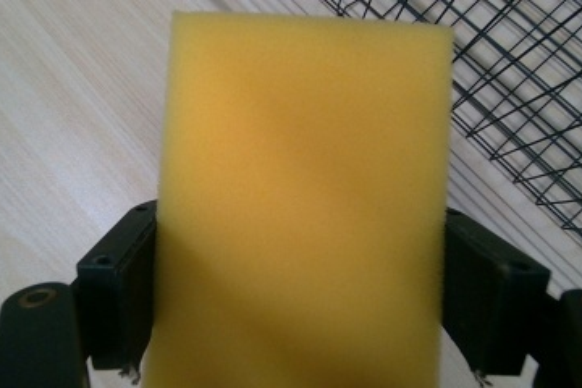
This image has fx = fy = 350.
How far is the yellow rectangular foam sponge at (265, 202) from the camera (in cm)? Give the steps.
Real size ≈ 6.7 cm
Edge pixels: (158, 198), (443, 211)
Apparent size = sqrt((443 - 158)^2 + (211 - 198)^2) = 285 px
Distance from the camera = focal length * real size / apparent size = 350 * 6.7 / 285 = 8.2 cm
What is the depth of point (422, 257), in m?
0.082
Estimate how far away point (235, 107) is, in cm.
8.1
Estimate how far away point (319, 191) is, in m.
0.081
